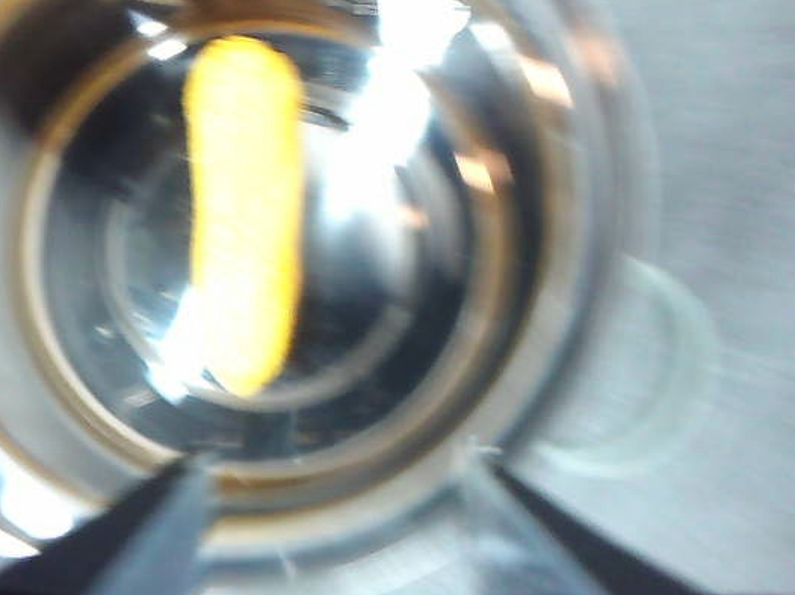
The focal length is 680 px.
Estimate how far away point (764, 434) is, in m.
0.341
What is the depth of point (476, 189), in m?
0.270
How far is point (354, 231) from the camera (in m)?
0.287
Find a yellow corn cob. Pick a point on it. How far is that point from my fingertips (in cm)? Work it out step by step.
Where the fingertips would meet: pixel (345, 461), depth ≈ 13.4 cm
Yellow corn cob: pixel (245, 89), depth ≈ 26.1 cm
Ahead = object depth - fingertip depth = 26.1 - 13.4 = 12.7 cm
Right of the fingertips ≈ -3.8 cm
Down from the fingertips ≈ -11.8 cm
Total distance = √(ahead² + right² + down²) = √(12.7² + (-3.8)² + (-11.8)²) = 17.7 cm
